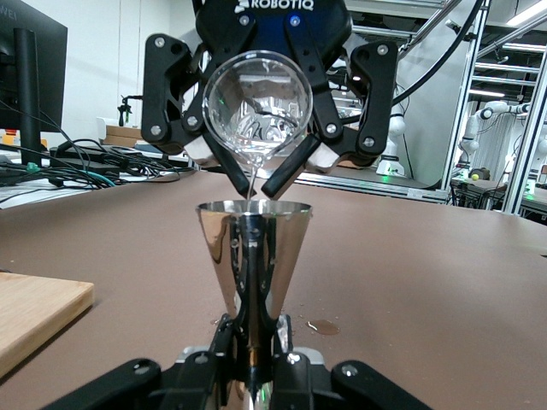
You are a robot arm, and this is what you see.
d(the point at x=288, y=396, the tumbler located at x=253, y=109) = 13.9 cm
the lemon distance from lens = can't see any lemon
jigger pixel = x=253, y=242
